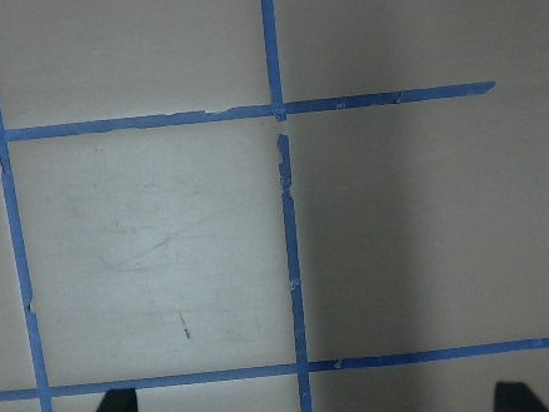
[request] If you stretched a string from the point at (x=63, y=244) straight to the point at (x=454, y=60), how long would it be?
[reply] 37.5 cm
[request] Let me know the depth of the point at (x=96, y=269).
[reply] 51.9 cm
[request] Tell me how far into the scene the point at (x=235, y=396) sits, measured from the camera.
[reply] 54.8 cm
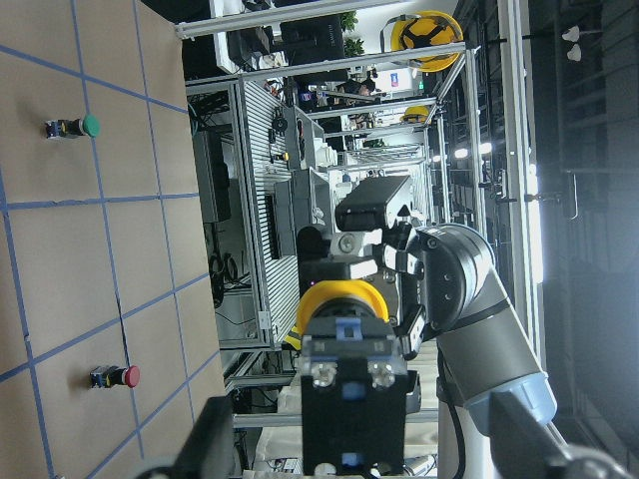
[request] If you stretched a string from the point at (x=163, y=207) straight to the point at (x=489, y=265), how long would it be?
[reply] 93.6 cm
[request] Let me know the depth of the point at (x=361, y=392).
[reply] 18.8 cm
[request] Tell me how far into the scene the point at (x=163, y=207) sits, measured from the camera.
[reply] 116.3 cm
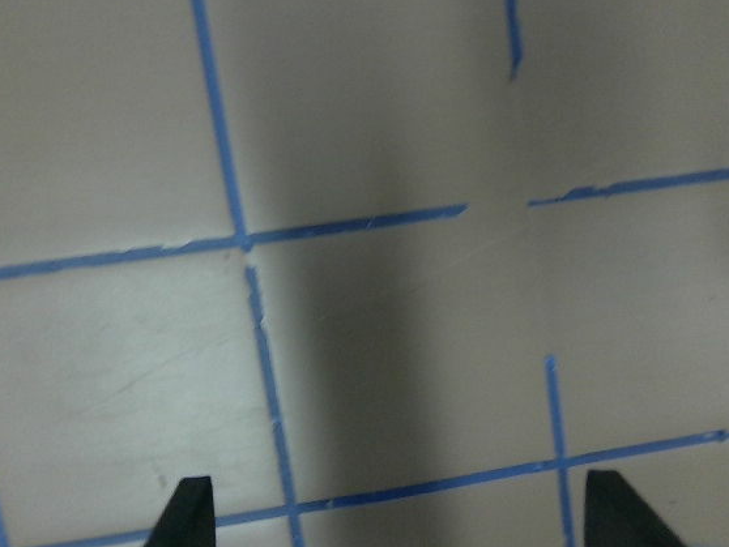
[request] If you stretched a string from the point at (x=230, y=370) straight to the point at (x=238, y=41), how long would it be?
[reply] 26.1 cm
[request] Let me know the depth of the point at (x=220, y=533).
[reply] 51.6 cm
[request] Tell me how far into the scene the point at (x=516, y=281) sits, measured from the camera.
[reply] 51.6 cm
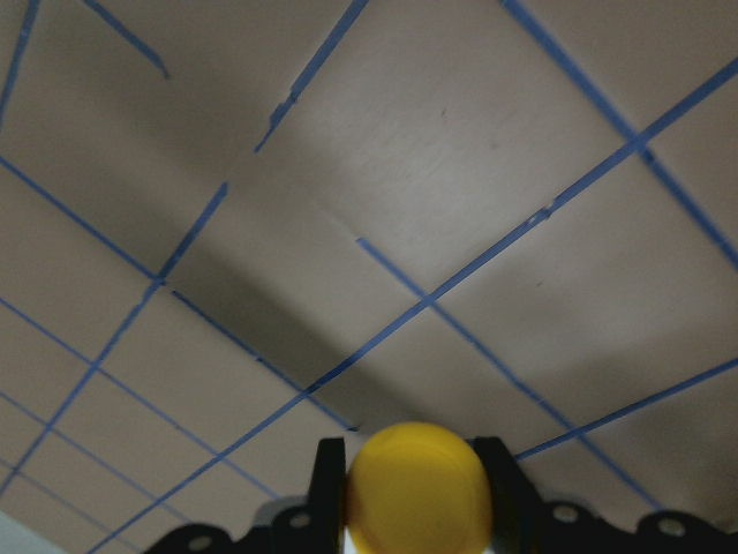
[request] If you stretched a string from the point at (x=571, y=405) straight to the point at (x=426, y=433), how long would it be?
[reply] 52.4 cm
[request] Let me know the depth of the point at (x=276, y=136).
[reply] 51.3 cm
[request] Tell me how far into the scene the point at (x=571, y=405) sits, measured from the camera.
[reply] 61.7 cm
